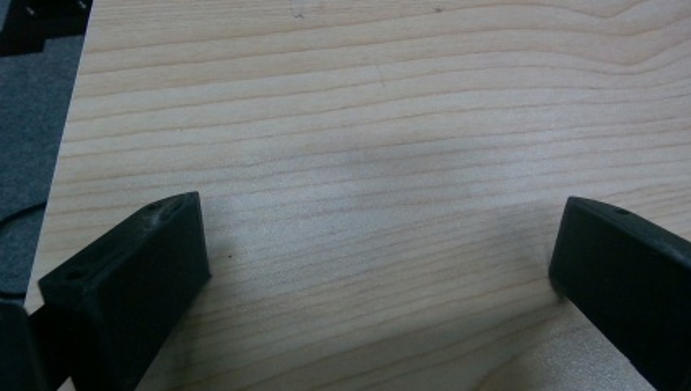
Question: What's the z-distance of point (608, 279) from the camera?
a. 7 cm
b. 13 cm
Answer: a

Question: Camera distance of point (382, 72)?
a. 13 cm
b. 20 cm
c. 8 cm
Answer: a

Question: depth of point (313, 137)
a. 12 cm
b. 18 cm
Answer: a

Question: Estimate how far from the lens point (268, 176) is.
a. 11 cm
b. 5 cm
Answer: a

